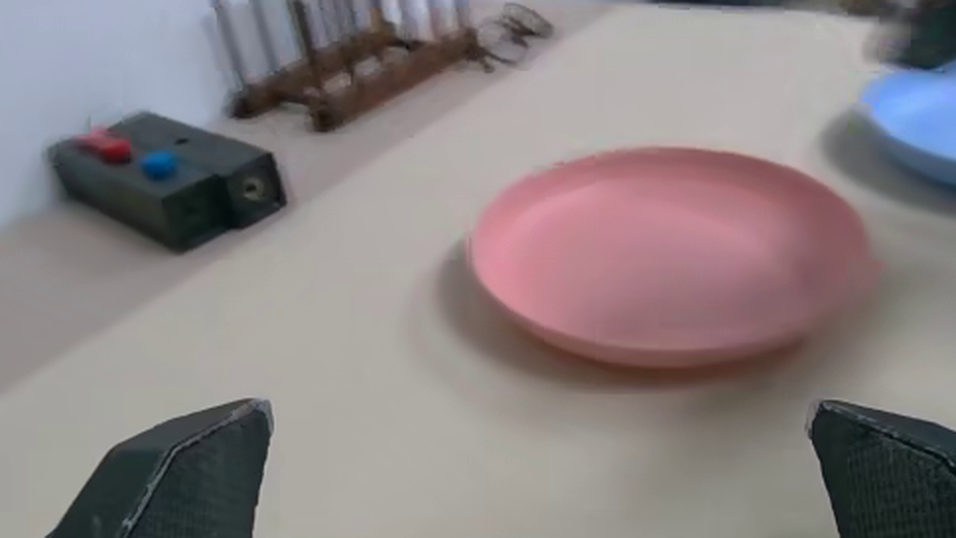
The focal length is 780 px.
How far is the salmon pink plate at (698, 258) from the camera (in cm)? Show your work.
True span ≈ 18.8 cm
Edge pixels: (470, 258), (872, 258)
Span in pixels = 872 - 470 = 402 px
Distance = focal length × true span / span in pixels = 780 × 18.8 / 402 = 36.5 cm
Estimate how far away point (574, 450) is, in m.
0.301
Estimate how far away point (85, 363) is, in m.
0.408
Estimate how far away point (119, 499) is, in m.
0.069
